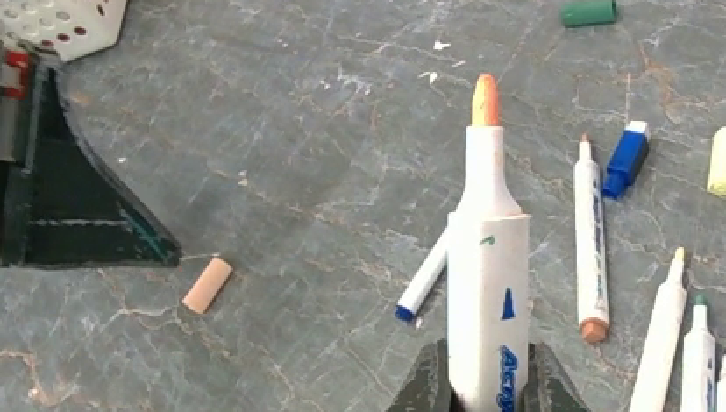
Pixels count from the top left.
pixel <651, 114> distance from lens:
368 mm
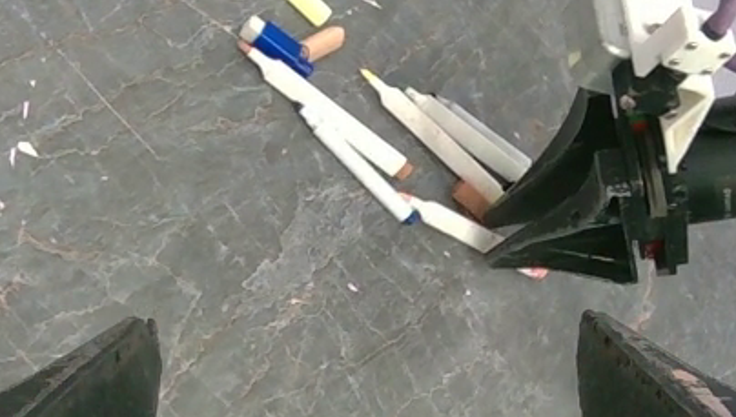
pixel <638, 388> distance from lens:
112 mm
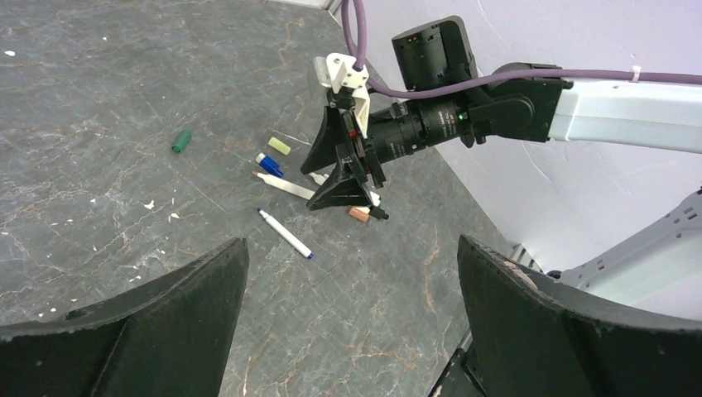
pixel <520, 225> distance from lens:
790 mm
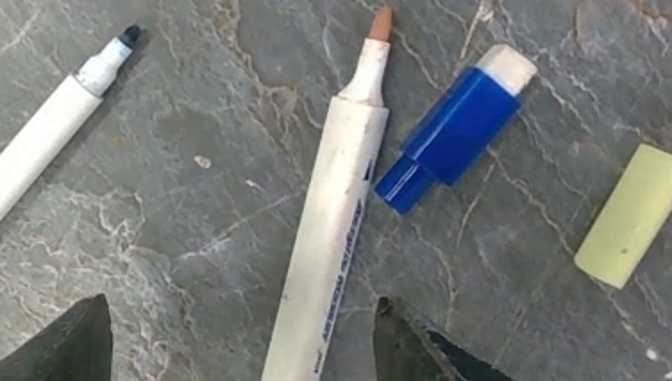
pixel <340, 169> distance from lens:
166 mm
